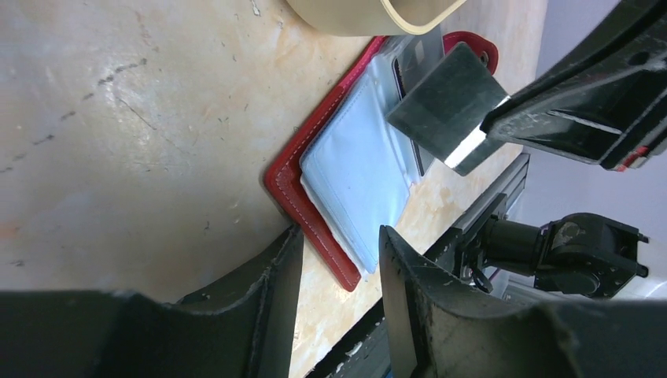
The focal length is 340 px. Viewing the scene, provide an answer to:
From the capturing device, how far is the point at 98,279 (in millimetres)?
92

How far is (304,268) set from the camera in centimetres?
16.4

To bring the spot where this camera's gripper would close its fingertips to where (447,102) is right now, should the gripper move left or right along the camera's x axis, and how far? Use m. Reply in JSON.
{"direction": "right", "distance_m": 0.060}

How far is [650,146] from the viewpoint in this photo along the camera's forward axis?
0.202 m

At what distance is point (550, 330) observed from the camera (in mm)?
33

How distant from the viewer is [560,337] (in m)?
0.032

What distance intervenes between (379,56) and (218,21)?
8.5cm

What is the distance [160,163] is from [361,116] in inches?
3.75

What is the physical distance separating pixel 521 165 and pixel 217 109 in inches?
25.15

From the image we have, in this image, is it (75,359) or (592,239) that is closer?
(75,359)

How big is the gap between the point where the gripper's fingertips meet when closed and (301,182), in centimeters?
2.8

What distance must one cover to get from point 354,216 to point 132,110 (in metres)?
0.112

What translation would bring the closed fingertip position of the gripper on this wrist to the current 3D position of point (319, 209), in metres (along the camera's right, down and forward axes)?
(-0.009, -0.010, 0.004)

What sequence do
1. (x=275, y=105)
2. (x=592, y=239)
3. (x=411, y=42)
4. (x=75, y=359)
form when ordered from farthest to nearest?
1. (x=592, y=239)
2. (x=411, y=42)
3. (x=275, y=105)
4. (x=75, y=359)

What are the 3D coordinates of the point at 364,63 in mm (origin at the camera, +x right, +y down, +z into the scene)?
(12, -61, 165)

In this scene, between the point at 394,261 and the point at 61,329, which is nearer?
the point at 61,329

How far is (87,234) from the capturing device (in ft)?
0.288

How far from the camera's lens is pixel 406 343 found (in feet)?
0.277

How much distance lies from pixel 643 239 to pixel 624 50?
26.5 centimetres

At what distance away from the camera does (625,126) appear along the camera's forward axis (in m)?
0.198

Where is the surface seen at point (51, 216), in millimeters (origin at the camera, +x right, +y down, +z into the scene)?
(-69, 7, 81)

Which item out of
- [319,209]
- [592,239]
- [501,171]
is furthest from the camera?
[501,171]

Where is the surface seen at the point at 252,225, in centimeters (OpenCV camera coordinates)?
(-3.4, 1.4, 13.2)

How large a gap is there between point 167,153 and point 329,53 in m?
0.083

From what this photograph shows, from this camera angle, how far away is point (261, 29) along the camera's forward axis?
11.8 centimetres

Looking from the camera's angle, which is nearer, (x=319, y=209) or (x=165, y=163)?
(x=165, y=163)

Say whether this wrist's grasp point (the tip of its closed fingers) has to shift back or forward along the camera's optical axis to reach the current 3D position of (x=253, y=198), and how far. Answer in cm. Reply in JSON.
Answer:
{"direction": "back", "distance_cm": 1.9}
